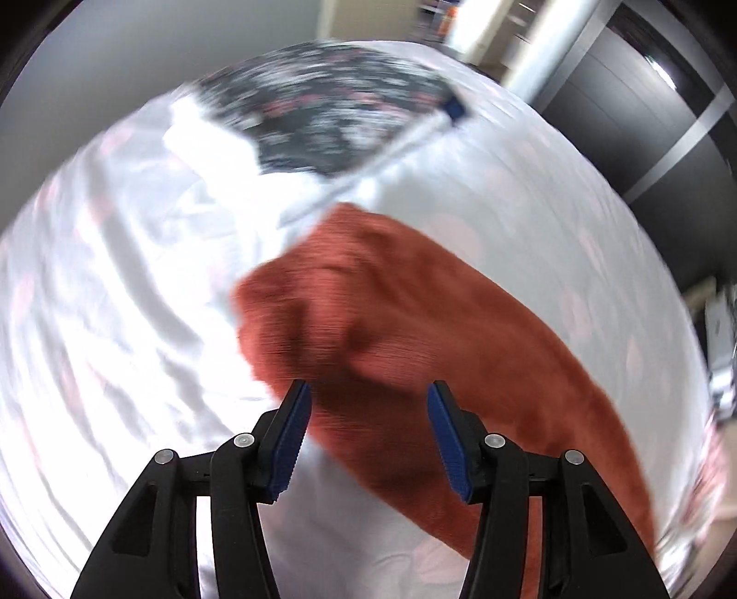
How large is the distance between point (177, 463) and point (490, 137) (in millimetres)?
517

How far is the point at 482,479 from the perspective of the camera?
0.197ft

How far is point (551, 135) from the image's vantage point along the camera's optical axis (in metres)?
0.474

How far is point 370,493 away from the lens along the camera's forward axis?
180 millimetres

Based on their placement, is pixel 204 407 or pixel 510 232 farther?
pixel 510 232

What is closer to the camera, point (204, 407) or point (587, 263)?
point (204, 407)

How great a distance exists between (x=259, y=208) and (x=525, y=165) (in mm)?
405

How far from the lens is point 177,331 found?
0.623ft

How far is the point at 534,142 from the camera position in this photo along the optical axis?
41.8 centimetres

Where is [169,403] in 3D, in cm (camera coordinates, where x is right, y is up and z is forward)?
(-15.0, -7.0, 17.0)

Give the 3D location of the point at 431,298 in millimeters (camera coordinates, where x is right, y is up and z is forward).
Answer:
(44, 9, 192)

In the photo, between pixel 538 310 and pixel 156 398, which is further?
pixel 538 310

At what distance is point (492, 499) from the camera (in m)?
0.050

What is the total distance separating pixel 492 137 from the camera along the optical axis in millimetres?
372

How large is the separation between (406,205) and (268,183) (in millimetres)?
137

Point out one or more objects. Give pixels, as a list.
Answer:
- dark floral garment (332, 106)
- white bedspread (115, 323)
- rust-red fleece garment (415, 332)

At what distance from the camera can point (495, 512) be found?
0.153ft

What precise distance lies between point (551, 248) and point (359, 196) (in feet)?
0.820
